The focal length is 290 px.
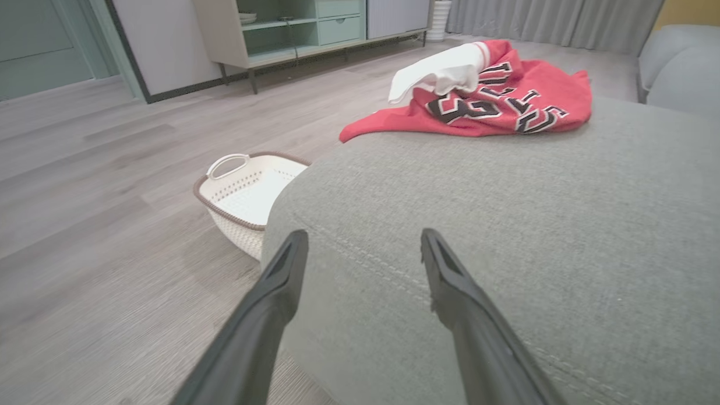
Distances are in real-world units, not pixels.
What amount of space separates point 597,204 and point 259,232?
0.482 meters

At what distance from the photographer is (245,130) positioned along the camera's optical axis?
4.123 feet

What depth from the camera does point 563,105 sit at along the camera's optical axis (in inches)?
11.58

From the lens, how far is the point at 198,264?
2.103 feet

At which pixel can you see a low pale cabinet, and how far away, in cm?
[293, 21], 169.0 cm

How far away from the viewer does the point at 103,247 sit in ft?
2.263

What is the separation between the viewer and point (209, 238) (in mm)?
709

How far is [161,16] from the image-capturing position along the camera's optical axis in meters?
1.467

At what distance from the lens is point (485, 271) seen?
181mm

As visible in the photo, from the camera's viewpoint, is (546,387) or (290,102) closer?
(546,387)

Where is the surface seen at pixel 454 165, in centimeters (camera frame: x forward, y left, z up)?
(25.9, -8.6, 3.3)

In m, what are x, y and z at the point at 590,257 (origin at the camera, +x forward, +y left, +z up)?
(0.174, -0.147, -0.035)

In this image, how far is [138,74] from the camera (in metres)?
1.499

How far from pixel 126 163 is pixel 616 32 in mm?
3978

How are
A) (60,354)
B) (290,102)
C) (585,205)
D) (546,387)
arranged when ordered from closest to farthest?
(546,387) < (585,205) < (60,354) < (290,102)

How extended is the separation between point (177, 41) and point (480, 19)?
323.3 centimetres

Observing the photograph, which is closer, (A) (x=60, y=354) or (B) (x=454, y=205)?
(B) (x=454, y=205)

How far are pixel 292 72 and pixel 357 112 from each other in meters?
0.964
